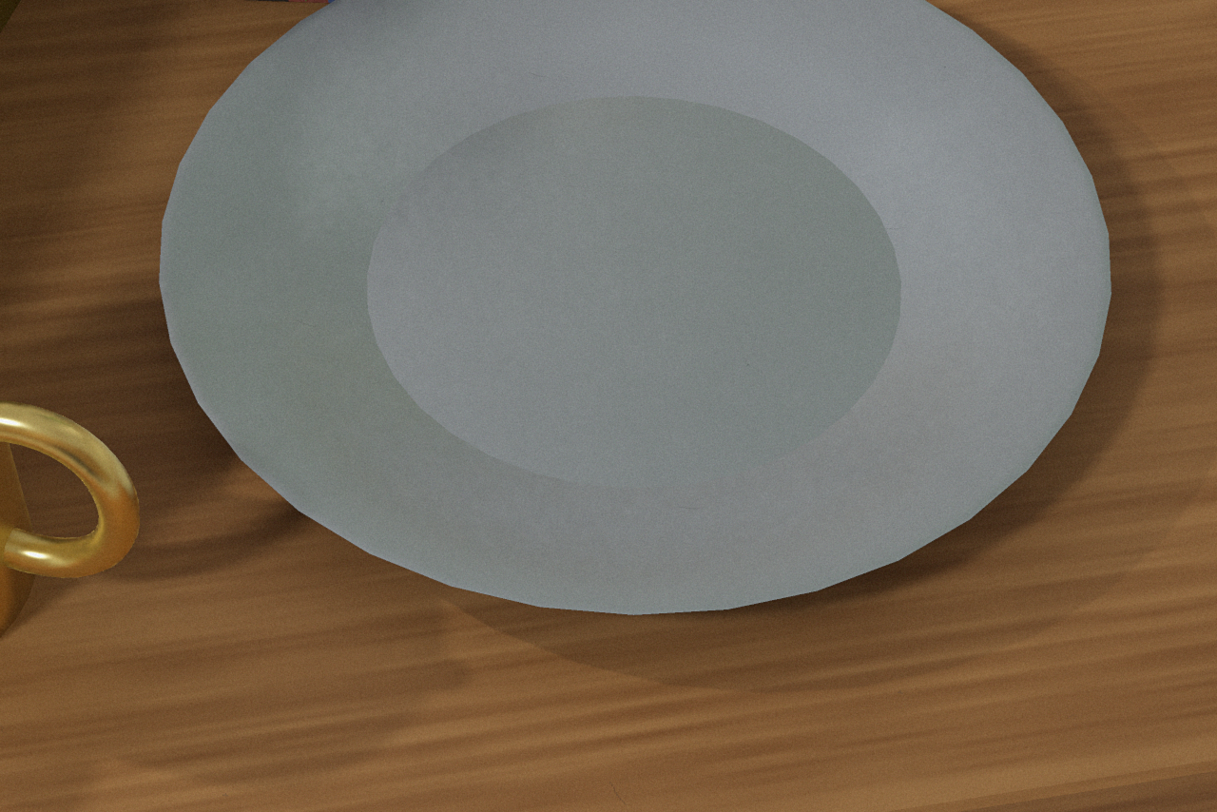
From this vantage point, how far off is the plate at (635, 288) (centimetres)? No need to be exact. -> 71 centimetres.
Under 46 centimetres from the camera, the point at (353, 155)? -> No.
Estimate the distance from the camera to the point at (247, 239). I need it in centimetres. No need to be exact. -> 70 centimetres.
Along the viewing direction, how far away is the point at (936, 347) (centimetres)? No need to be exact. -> 69 centimetres.
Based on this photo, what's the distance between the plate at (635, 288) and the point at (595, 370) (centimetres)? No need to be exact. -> 3 centimetres.
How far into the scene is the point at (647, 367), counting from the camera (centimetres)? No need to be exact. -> 69 centimetres.
